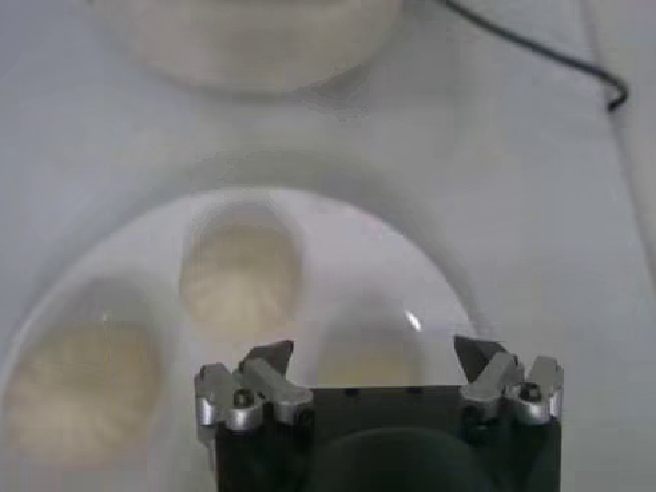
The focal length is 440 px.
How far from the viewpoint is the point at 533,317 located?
34.4cm

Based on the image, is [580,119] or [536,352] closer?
[536,352]

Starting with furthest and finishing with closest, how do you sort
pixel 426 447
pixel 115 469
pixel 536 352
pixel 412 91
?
pixel 412 91 > pixel 536 352 > pixel 115 469 > pixel 426 447

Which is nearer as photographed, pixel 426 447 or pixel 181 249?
pixel 426 447

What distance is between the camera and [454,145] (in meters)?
0.389

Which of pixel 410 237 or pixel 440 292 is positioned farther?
pixel 410 237

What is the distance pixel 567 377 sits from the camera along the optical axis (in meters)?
0.330

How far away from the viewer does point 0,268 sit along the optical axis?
1.063 ft

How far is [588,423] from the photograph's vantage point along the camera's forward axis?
0.320 metres

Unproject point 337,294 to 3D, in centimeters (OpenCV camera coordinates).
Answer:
(0.8, 3.6, 32.9)

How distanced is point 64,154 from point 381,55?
0.281 meters

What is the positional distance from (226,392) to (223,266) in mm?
178

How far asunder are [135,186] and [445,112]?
10.68 inches

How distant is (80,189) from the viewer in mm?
347

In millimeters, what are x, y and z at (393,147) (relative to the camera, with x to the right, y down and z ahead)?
(58, -85, 383)

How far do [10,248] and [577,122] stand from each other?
1.611ft

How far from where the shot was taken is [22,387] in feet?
0.826

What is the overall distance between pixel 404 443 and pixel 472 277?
24.7 centimetres

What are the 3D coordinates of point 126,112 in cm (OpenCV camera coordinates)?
(-16.2, -10.7, 37.1)

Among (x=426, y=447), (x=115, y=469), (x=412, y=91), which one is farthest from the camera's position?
(x=412, y=91)

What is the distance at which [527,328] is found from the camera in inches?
13.40

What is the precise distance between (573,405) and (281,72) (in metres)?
0.360

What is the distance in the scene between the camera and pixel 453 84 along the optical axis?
41.0 cm
